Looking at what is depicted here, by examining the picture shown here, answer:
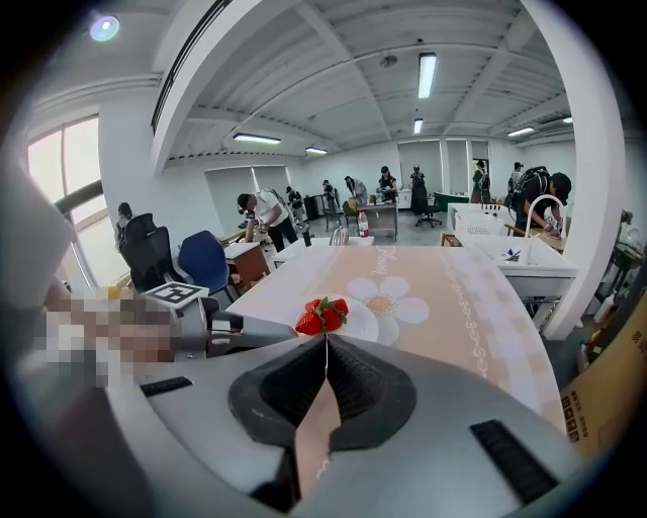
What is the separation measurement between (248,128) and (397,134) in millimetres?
4498

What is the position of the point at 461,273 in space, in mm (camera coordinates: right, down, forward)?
(306, 33, 279)

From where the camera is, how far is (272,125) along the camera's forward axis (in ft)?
8.02

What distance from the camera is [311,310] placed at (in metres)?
0.21

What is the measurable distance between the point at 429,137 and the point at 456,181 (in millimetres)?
1829

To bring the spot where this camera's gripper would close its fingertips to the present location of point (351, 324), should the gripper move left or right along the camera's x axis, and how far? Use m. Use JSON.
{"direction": "right", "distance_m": 0.048}

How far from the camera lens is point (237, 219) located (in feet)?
12.49

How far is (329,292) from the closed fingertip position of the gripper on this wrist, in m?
0.23

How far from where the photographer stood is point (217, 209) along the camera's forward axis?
333.3cm

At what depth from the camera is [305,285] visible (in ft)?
1.24

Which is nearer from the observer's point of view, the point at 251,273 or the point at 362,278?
the point at 362,278

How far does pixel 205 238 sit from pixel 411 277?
1.52m

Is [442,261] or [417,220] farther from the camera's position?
[417,220]

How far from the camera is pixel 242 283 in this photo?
5.351 feet

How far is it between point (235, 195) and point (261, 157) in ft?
5.10

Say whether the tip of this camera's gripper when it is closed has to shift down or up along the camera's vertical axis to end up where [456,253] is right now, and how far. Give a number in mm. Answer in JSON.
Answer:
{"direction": "up", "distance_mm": 70}

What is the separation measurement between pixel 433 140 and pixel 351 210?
4042mm

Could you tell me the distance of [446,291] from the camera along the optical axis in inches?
9.86

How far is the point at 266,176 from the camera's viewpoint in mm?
4342

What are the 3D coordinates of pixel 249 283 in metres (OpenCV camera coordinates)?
(-0.923, 0.292, 1.689)

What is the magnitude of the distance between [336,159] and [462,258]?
5.69 meters

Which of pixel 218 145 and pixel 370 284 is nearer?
pixel 370 284

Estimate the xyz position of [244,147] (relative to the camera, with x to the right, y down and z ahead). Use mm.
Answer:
(-2128, -2894, 3122)

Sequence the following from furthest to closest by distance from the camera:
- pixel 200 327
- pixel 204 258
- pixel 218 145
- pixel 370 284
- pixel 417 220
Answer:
1. pixel 417 220
2. pixel 218 145
3. pixel 204 258
4. pixel 370 284
5. pixel 200 327

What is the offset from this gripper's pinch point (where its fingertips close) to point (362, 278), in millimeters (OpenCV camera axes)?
(92, -7, 249)

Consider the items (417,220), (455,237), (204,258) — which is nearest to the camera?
(455,237)

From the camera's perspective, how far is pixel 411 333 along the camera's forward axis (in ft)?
0.66
